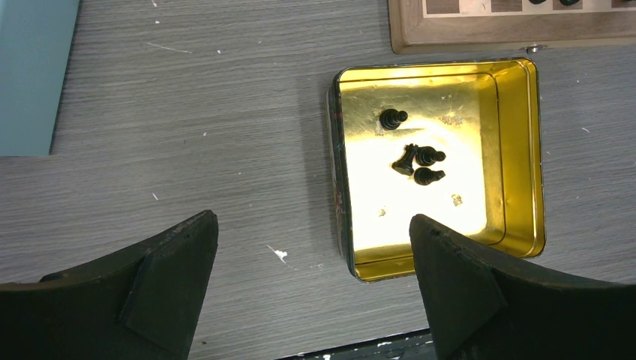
Range to point (529, 250)?
A. 15.5 cm
B. 28.0 cm
-> B.
Identify the one closer to the camera: point (407, 25) or point (561, 98).
A. point (561, 98)
B. point (407, 25)
-> B.
how far is it point (407, 25) to point (561, 98)
A. 29.2 cm
B. 18.5 cm
C. 46.2 cm
D. 11.7 cm
-> B.
What's the depth to point (221, 29)?
A. 28.0 cm
B. 12.9 cm
C. 2.7 cm
D. 5.9 cm
-> A.
how far apart point (94, 102) and point (529, 250)
A. 91.9 cm
B. 60.2 cm
C. 39.4 cm
D. 25.8 cm
-> C.
